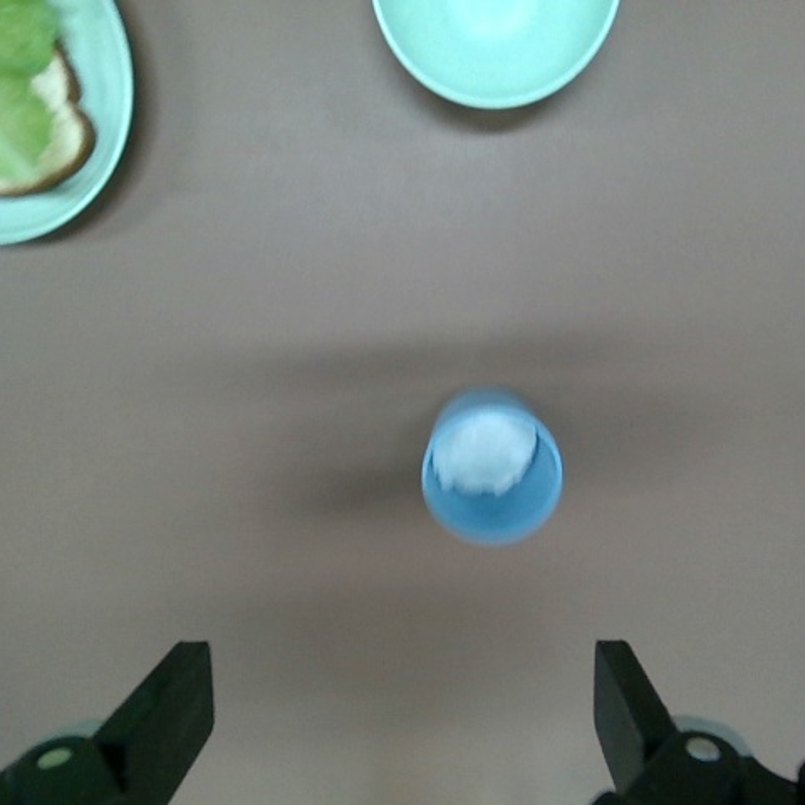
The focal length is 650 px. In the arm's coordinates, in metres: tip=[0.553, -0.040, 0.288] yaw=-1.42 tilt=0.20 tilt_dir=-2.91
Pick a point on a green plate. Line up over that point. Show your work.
Green plate: pixel (98, 151)
Where the gripper would land: (423, 375)
Error right in the image ≈ -0.197 m
Error up in the image ≈ 0.149 m
Image right, in the arm's axes = (cos(yaw), sin(yaw)) = (cos(-1.42), sin(-1.42)) = (0.150, -0.989)
Image up, in the arm's axes = (-sin(yaw), cos(yaw)) = (0.989, 0.150)
Move = error right × image right + error up × image up = -0.197 × (0.150, -0.989) + 0.149 × (0.989, 0.150) = (0.118, 0.217) m
Goal = tip + move = (0.553, -0.040) + (0.118, 0.217) = (0.671, 0.177) m
Distance to move = √(0.118² + 0.217²) = 0.247 m
Lined up already (within 0.02 m)? 0.247 ≥ 0.02, so no
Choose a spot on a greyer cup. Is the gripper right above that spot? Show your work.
Greyer cup: pixel (492, 467)
Where the gripper would land: (423, 375)
Error right in the image ≈ 0.045 m
Error up in the image ≈ -0.061 m
Image right, in the arm's axes = (cos(yaw), sin(yaw)) = (cos(-1.42), sin(-1.42)) = (0.150, -0.989)
Image up, in the arm's axes = (-sin(yaw), cos(yaw)) = (0.989, 0.150)
Move = error right × image right + error up × image up = 0.045 × (0.150, -0.989) + (-0.061) × (0.989, 0.150) = (-0.054, -0.054) m
Goal = tip + move = (0.553, -0.040) + (-0.054, -0.054) = (0.499, -0.094) m
Distance to move = √((-0.054)² + (-0.054)²) = 0.076 m
Lined up (within 0.02 m)? 0.076 ≥ 0.02, so no
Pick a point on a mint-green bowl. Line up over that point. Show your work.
Mint-green bowl: pixel (495, 42)
Where the gripper would land: (423, 375)
Error right in the image ≈ 0.050 m
Error up in the image ≈ 0.205 m
Image right, in the arm's axes = (cos(yaw), sin(yaw)) = (cos(-1.42), sin(-1.42)) = (0.150, -0.989)
Image up, in the arm's axes = (-sin(yaw), cos(yaw)) = (0.989, 0.150)
Move = error right × image right + error up × image up = 0.050 × (0.150, -0.989) + 0.205 × (0.989, 0.150) = (0.210, -0.019) m
Goal = tip + move = (0.553, -0.040) + (0.210, -0.019) = (0.763, -0.059) m
Distance to move = √(0.210² + (-0.019)²) = 0.211 m
Lined up already (within 0.02 m)? 0.211 ≥ 0.02, so no
